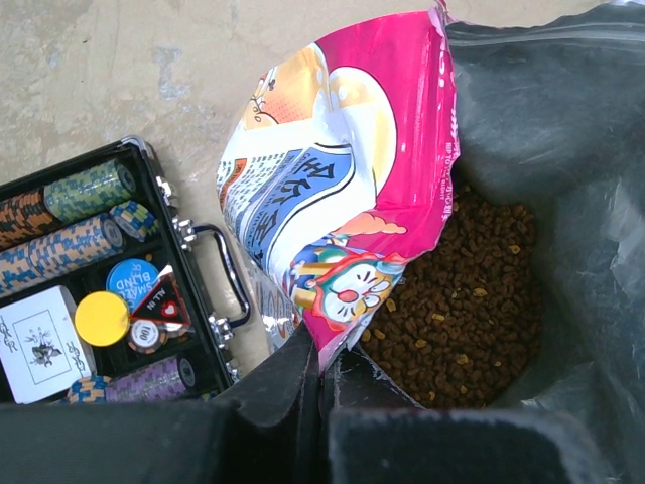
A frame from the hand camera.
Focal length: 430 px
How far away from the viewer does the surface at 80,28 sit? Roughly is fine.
about 46 centimetres
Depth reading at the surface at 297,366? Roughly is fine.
about 9 centimetres
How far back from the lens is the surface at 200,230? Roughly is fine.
about 42 centimetres
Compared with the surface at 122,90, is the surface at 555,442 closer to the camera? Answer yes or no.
yes
